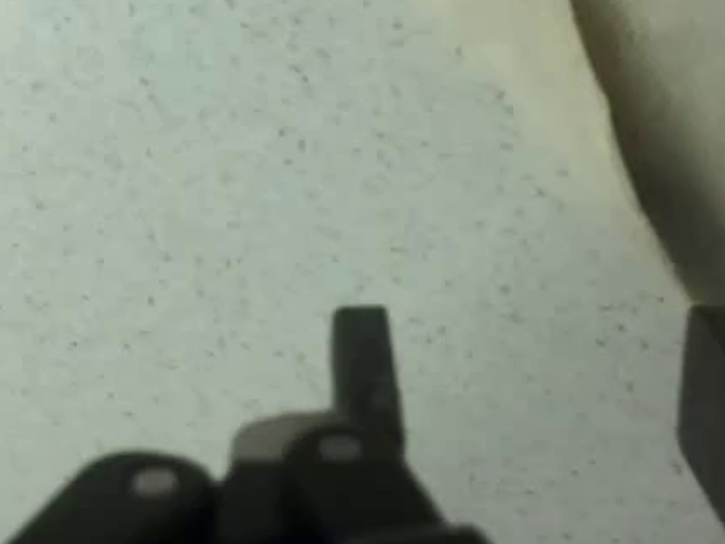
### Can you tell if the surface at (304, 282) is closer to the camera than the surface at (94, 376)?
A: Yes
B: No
A

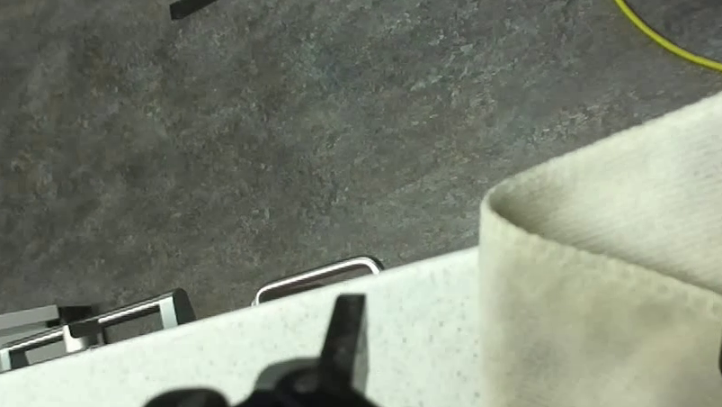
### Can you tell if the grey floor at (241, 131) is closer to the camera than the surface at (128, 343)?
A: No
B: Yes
A

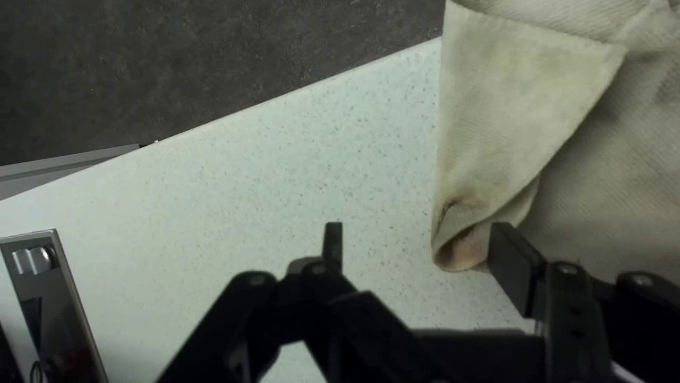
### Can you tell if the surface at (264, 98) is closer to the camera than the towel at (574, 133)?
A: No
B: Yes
A

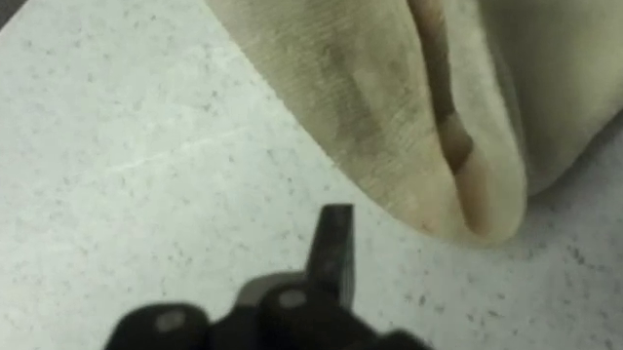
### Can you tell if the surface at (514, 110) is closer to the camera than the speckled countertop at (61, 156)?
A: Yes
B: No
A

